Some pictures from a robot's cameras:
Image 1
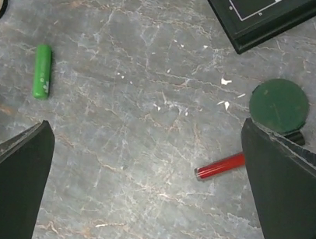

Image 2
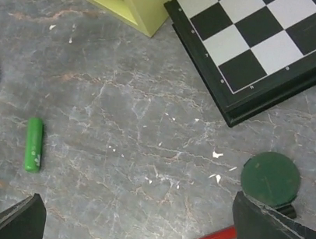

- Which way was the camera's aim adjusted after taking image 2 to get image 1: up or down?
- down
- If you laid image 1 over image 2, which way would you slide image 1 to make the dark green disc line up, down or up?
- down
